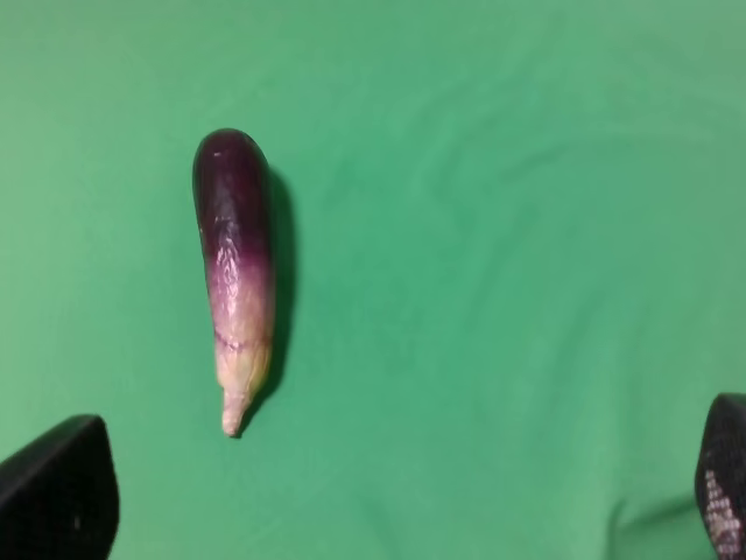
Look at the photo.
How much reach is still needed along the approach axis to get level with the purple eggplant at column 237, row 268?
8.9 in.

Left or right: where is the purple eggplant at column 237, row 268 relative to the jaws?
Left.

